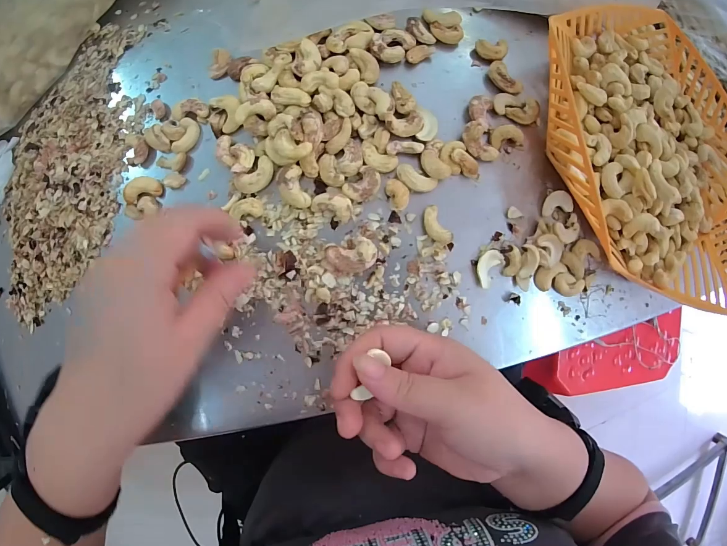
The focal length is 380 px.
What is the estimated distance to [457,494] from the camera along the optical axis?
0.798 feet

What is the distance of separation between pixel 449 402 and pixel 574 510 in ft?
0.453

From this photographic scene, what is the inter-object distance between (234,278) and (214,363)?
3.72 inches

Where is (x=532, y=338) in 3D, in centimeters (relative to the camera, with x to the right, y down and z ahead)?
(12.0, 4.2, 24.7)

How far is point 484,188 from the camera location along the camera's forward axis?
0.242 meters

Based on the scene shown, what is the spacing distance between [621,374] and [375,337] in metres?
0.507

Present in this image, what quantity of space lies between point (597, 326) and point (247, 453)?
0.358m

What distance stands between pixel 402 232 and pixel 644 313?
0.708 feet

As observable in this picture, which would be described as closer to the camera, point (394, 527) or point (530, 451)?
point (530, 451)

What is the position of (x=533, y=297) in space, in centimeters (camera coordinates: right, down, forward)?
(11.8, 1.4, 24.6)

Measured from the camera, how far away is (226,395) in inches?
9.40

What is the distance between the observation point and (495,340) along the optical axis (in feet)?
0.806

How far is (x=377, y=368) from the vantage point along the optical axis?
175mm

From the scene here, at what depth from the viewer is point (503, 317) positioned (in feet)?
0.806

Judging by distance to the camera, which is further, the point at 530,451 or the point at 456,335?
the point at 456,335

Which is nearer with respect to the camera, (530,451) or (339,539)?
(530,451)

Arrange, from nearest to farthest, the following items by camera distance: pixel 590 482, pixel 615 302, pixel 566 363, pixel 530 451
pixel 530 451
pixel 590 482
pixel 615 302
pixel 566 363

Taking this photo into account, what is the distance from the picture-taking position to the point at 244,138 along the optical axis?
9.32 inches

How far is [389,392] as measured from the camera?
0.560 ft

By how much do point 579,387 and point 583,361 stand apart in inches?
1.63

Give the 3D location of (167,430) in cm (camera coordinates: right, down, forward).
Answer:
(-14.5, 11.4, 23.8)

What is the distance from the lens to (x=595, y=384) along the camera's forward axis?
1.579ft

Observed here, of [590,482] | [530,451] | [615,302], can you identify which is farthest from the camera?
[615,302]
